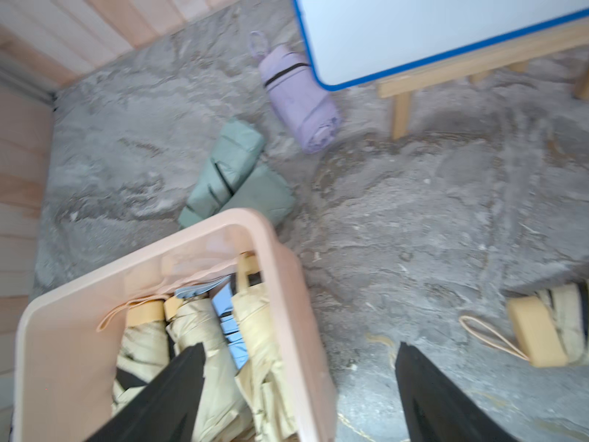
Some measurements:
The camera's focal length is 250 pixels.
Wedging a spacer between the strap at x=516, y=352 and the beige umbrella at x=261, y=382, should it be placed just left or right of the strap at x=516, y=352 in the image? left
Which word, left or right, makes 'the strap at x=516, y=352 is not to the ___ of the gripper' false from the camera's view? right
